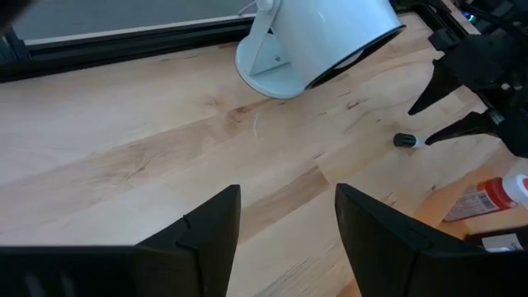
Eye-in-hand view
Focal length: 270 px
Q: Looking at the image, is the white cylinder at (325, 29) situated on the gripper's left or right?
A: Right
Q: Approach-axis distance from fingertips to the white cap, please.
A: Roughly 5.8 in
Q: Tell me whether the jaws would still fall short of the white cylinder at (325, 29) once pushed 8 in along their axis. (Y/N)
A: N
Q: What's the left-right separation from the fingertips to the white cap?
A: Right 9.6 in
Q: wrist camera: gripper needs up or down to point at the white cylinder at (325, 29)?
A: Up
